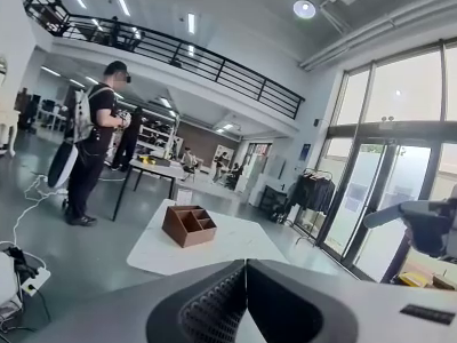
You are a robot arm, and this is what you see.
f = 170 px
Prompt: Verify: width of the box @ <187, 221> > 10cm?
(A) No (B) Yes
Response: (B) Yes

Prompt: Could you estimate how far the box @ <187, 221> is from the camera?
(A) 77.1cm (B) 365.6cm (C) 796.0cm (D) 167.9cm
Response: (A) 77.1cm

